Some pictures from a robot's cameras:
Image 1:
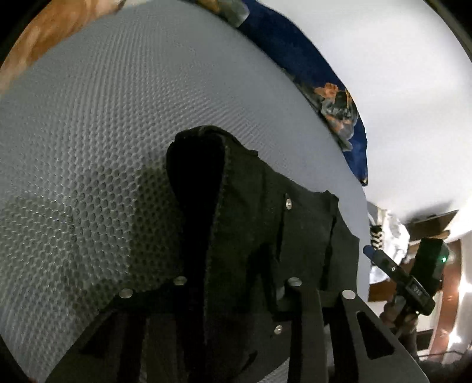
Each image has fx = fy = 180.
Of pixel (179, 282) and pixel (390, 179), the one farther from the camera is pixel (390, 179).
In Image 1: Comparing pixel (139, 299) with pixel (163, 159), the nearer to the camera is pixel (139, 299).
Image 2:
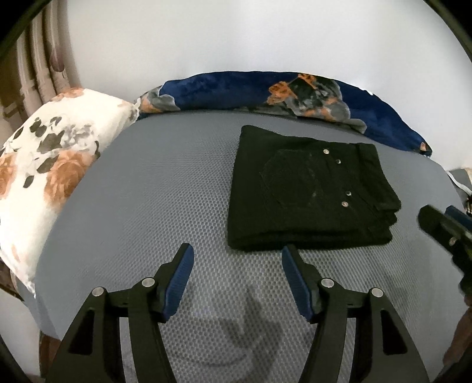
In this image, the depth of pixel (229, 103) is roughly 43.3 centimeters.
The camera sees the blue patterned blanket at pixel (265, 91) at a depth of 38.9 centimeters.
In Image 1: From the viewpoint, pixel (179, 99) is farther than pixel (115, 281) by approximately 6.0 centimeters.
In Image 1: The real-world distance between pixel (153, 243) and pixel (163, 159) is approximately 6.1 centimeters.
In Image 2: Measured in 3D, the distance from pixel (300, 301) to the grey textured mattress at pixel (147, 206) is 27.4 centimeters.
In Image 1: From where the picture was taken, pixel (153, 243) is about 11.0 centimeters away.
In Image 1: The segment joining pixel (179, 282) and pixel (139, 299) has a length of 2.3 centimeters.
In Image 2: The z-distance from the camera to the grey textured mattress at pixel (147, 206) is 27.9 centimeters.
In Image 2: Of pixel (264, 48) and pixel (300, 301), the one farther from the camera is pixel (264, 48).
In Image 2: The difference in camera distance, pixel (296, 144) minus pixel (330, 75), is -7.7 centimeters.
